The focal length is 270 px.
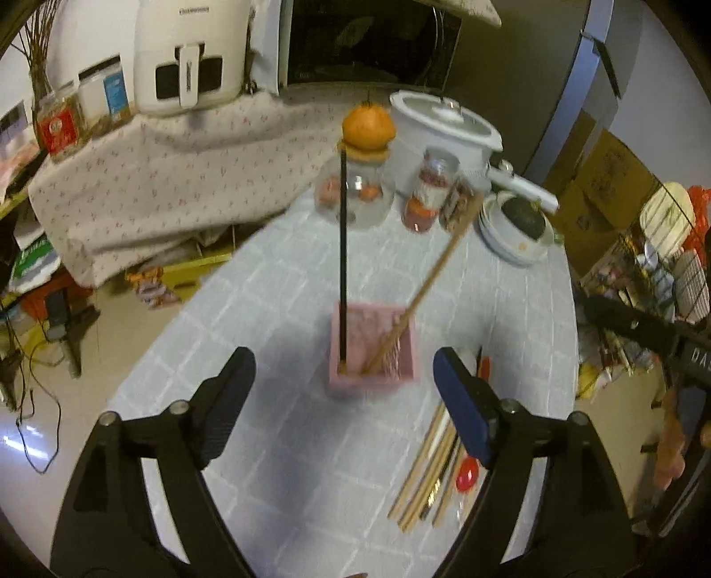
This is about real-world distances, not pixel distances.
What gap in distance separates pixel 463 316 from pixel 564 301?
0.28 m

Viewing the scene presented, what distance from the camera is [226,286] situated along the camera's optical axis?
0.35 metres

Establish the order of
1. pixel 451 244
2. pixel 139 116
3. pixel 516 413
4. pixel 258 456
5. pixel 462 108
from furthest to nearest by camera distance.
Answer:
pixel 462 108
pixel 139 116
pixel 258 456
pixel 451 244
pixel 516 413

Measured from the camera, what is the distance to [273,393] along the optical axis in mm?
282

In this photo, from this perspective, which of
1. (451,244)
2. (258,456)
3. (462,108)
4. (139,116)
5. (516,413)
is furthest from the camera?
(462,108)

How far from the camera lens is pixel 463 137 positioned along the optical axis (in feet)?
1.22

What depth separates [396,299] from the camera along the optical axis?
1.256 feet

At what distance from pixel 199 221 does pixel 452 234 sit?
1.697 feet

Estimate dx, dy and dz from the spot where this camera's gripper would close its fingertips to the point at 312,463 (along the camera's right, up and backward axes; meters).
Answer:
(-0.033, -0.159, -0.111)

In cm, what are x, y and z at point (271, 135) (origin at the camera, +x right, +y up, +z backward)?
(-15.5, 31.1, -51.2)

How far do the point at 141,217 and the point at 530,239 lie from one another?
762 millimetres

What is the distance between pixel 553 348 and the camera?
14.30 inches

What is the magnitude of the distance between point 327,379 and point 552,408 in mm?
356

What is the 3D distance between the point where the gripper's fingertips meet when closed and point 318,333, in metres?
0.21

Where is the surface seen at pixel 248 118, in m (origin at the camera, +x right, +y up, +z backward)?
(-0.189, 0.322, -0.450)

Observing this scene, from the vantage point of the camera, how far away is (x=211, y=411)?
2.75 inches

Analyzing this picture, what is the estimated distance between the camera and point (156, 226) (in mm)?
469

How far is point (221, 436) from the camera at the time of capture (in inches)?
2.84

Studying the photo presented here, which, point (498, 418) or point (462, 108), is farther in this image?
point (462, 108)

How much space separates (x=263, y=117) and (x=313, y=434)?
551 millimetres

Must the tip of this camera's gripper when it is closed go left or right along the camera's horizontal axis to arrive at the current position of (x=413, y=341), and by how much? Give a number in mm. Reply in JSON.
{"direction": "right", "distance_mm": 64}

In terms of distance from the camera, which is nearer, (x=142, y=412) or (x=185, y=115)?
(x=142, y=412)

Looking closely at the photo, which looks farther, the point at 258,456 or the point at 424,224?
the point at 424,224

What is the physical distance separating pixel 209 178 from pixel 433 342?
526 mm

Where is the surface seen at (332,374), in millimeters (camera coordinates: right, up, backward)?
(-9, -75, -210)

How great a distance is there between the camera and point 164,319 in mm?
565

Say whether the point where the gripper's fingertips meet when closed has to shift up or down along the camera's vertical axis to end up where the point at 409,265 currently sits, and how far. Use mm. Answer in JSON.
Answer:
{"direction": "up", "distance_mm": 59}
